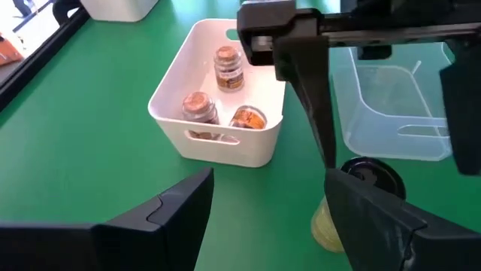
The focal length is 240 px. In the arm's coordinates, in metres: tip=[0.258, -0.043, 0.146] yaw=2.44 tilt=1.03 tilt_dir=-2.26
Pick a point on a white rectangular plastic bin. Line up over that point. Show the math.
White rectangular plastic bin: pixel (189, 77)
Going straight down, the gripper lands at: (257, 261)
Offset right in the image: about -0.087 m
Offset up in the image: about 0.220 m
Image right, in the arm's axes = (cos(yaw), sin(yaw)) = (cos(2.44), sin(2.44)) = (-0.764, 0.645)
Image up, in the arm's axes = (-sin(yaw), cos(yaw)) = (-0.645, -0.764)
Move = offset right * image right + offset up * image up = -0.087 * (-0.764, 0.645) + 0.220 * (-0.645, -0.764) = (-0.075, -0.224) m
New position = tip + move = (0.258, -0.043) + (-0.075, -0.224) = (0.183, -0.267) m
Length of the move = sqrt((-0.075)^2 + (-0.224)^2) = 0.236 m
Lined up to begin with (within 0.02 m)? 0.236 >= 0.02, so no
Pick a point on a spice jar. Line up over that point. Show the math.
Spice jar: pixel (228, 59)
Going straight down, the gripper lands at: (257, 261)
Offset right in the image: about -0.033 m
Offset up in the image: about 0.235 m
Image right, in the arm's axes = (cos(yaw), sin(yaw)) = (cos(2.44), sin(2.44)) = (-0.764, 0.645)
Image up, in the arm's axes = (-sin(yaw), cos(yaw)) = (-0.645, -0.764)
Move = offset right * image right + offset up * image up = -0.033 * (-0.764, 0.645) + 0.235 * (-0.645, -0.764) = (-0.126, -0.201) m
New position = tip + move = (0.258, -0.043) + (-0.126, -0.201) = (0.132, -0.244) m
Length of the move = sqrt((-0.126)^2 + (-0.201)^2) = 0.237 m
Lined up to begin with (within 0.02 m)? 0.237 >= 0.02, so no
